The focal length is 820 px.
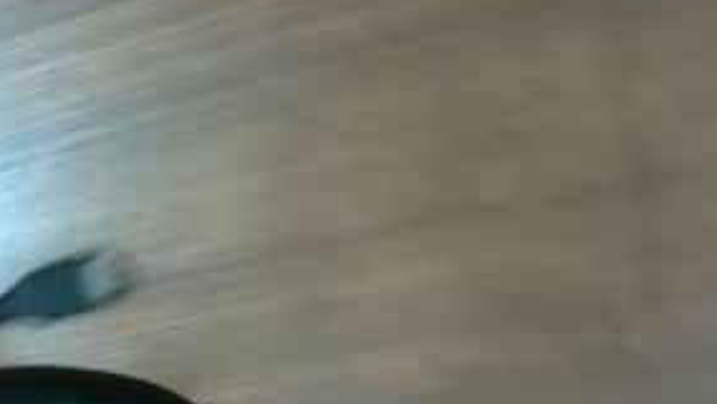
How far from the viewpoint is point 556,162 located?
0.264m

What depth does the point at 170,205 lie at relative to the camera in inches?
11.16

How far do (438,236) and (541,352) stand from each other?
0.159ft

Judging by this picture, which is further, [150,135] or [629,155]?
[150,135]

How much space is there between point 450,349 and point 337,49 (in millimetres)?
105

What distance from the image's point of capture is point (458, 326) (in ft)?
0.897

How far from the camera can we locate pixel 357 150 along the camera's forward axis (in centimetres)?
27.3

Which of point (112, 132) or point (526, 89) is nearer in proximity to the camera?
point (526, 89)

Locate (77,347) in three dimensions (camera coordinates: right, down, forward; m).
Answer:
(-0.104, 0.054, 0.294)

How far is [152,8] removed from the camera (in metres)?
0.278

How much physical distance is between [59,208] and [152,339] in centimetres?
5.9

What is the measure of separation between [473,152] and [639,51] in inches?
2.25

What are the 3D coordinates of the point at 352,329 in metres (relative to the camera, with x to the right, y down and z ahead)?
(-0.003, 0.043, 0.278)

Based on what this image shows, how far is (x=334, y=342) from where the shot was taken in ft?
0.917

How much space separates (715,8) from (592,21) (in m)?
0.034

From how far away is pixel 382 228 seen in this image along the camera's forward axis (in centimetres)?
27.4

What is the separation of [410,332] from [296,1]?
116mm

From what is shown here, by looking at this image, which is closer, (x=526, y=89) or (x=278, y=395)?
(x=526, y=89)

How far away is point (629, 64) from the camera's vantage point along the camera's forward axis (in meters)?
0.259

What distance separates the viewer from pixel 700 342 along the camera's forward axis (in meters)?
0.263

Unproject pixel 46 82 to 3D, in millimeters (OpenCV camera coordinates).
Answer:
(-114, -44, 286)
